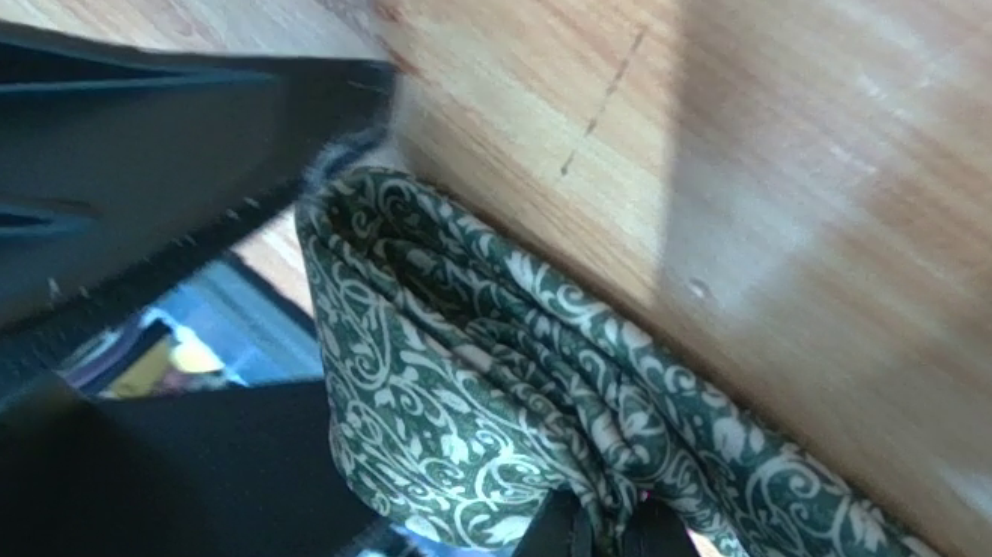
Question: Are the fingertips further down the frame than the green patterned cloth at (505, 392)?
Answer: Yes.

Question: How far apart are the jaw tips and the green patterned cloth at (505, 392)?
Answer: Distance is 29 mm.

